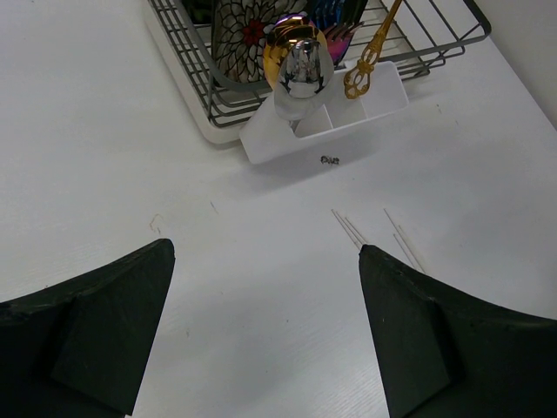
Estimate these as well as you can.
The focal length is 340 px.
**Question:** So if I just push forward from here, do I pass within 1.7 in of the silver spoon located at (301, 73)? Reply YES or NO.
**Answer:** YES.

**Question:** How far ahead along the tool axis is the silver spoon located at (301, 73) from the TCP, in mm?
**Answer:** Approx. 112 mm.

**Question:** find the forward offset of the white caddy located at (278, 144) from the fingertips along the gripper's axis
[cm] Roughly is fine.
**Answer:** Approx. 16 cm.

